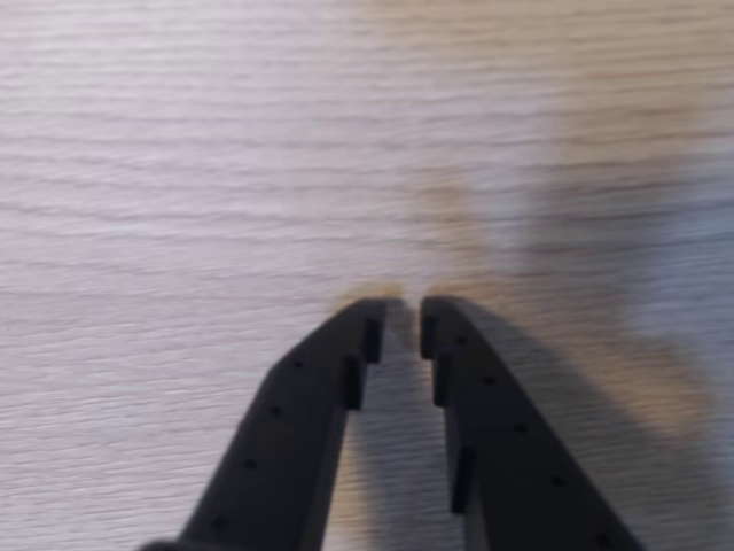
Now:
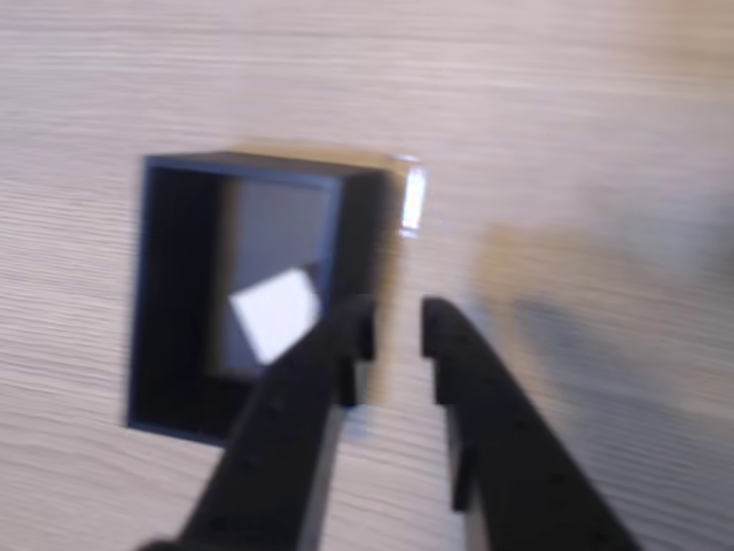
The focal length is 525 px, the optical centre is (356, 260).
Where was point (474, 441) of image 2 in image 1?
on the gripper
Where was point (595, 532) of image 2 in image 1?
on the gripper
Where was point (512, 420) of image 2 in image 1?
on the gripper
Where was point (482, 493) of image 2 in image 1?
on the gripper
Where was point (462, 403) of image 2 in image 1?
on the gripper
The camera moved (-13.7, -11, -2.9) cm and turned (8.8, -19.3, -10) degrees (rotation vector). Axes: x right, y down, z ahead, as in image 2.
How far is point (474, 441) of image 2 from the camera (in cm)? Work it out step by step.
Match in image 1: it moves with the camera, so can't triangulate
Depth ≈ 7.9 cm
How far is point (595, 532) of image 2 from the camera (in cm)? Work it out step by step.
Match in image 1: it moves with the camera, so can't triangulate
Depth ≈ 6.0 cm
